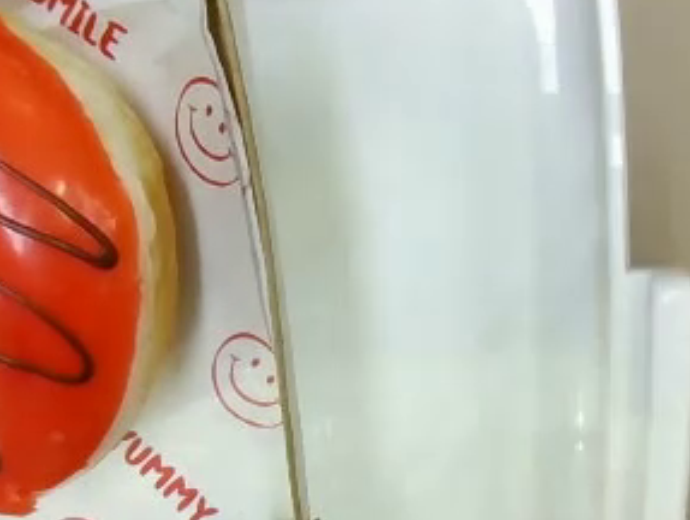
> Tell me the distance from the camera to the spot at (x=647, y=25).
~194mm
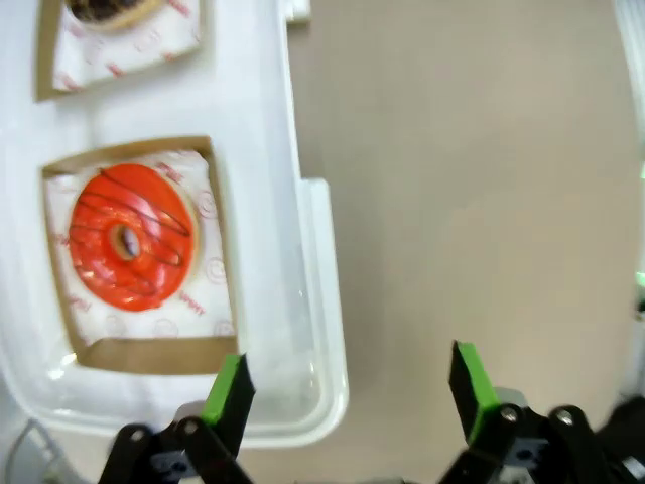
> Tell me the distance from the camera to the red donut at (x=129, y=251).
~211mm
